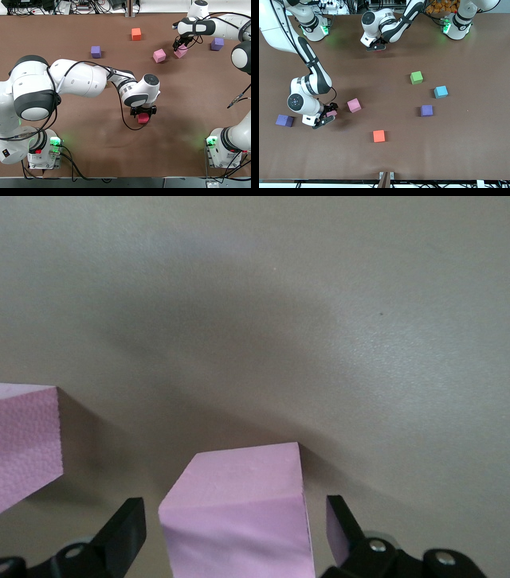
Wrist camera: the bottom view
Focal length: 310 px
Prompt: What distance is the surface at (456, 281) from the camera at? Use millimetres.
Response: 153

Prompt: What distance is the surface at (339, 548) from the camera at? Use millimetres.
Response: 126

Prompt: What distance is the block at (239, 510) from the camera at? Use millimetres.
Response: 120

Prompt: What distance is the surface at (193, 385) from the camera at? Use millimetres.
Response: 178

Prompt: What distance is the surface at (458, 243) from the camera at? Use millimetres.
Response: 150

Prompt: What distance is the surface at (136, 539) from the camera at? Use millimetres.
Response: 138

